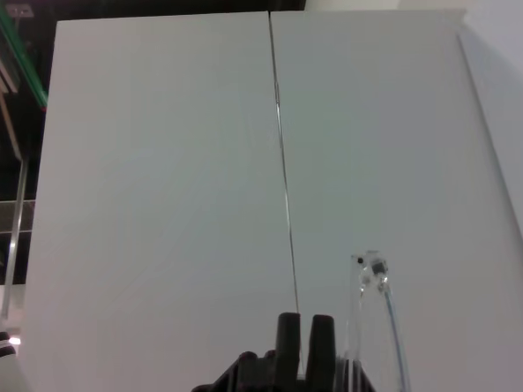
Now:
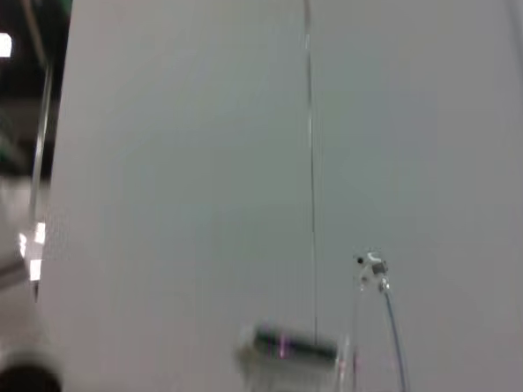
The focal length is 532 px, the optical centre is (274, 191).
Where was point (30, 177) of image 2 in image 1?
[3, 277]
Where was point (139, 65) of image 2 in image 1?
[115, 150]
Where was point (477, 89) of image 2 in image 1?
[443, 155]
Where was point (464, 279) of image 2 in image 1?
[452, 342]
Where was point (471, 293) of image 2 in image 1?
[461, 357]
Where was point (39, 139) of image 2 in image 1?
[13, 237]
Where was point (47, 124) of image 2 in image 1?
[21, 220]
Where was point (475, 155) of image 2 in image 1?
[448, 217]
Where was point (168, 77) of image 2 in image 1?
[144, 160]
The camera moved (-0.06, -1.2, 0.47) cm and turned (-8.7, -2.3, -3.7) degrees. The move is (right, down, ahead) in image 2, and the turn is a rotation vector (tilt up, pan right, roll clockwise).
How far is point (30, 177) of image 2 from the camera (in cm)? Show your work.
Same point in image 1: (3, 277)
Lens distortion: small
Corrected for the turn = (3, 277) rotated by (8.7, 2.3, 3.7) degrees = (30, 178)
Parallax in y = 178 - 177 = 1 px, too small to triangulate
Estimated depth ≈ 347.1 cm
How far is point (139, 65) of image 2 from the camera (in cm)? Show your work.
Same point in image 1: (115, 150)
Lens distortion: small
Corrected for the turn = (115, 150) rotated by (8.7, 2.3, 3.7) degrees = (140, 58)
Parallax in y = 58 - 65 = -7 px, too small to triangulate
Estimated depth ≈ 80.7 cm
